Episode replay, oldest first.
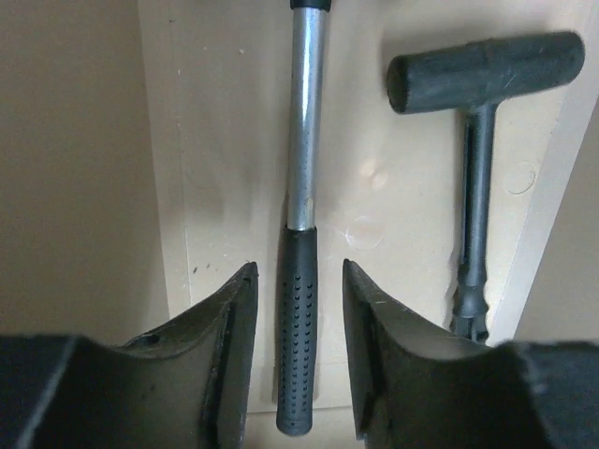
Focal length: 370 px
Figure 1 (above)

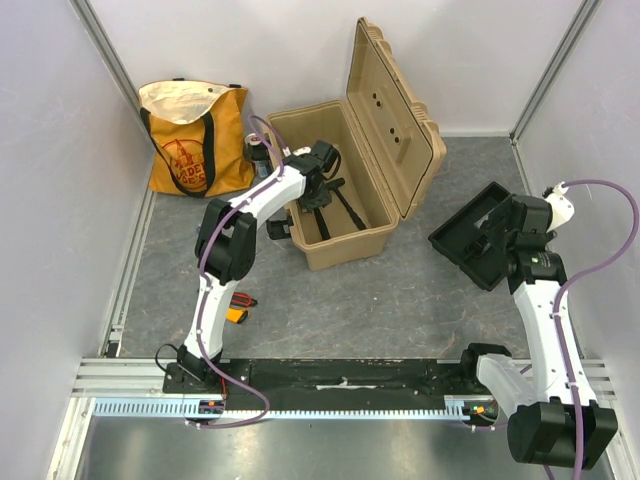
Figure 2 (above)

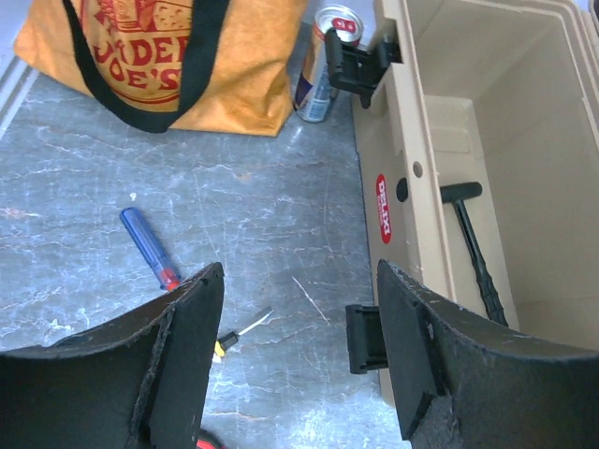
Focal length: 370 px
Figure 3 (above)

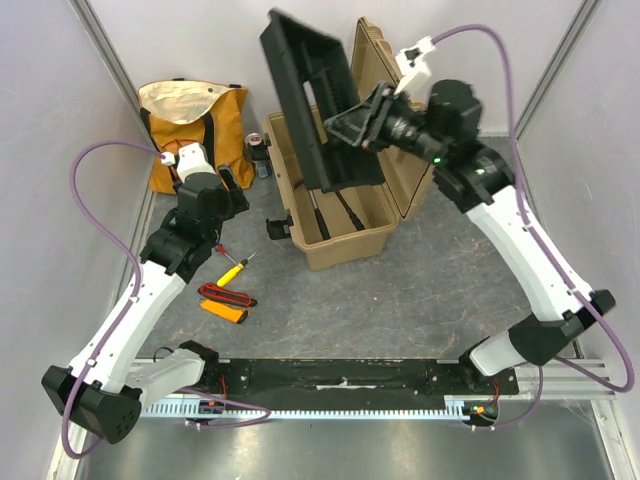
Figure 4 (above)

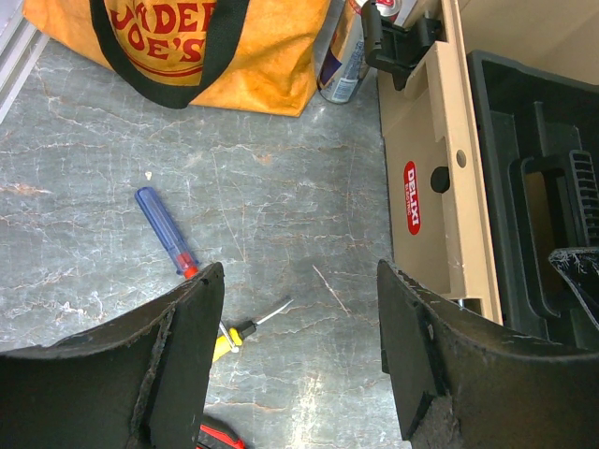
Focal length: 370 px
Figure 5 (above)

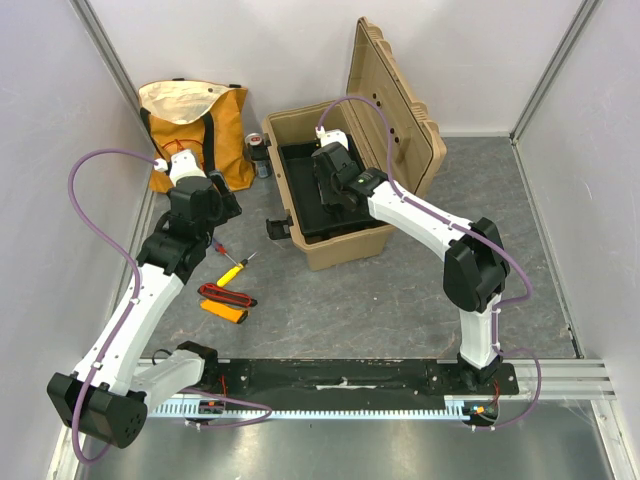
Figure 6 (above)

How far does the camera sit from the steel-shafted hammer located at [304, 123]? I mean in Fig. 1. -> 15.0 cm
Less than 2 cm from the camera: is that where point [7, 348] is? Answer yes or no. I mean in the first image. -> no
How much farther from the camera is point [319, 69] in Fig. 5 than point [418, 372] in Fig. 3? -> 35.9 cm
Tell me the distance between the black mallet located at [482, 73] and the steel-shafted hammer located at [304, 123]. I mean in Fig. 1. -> 6.9 cm
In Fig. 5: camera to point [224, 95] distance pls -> 40.2 cm
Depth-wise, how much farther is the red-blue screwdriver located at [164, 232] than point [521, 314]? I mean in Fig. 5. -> 5.1 cm
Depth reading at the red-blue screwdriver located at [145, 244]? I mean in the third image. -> 38.1 cm
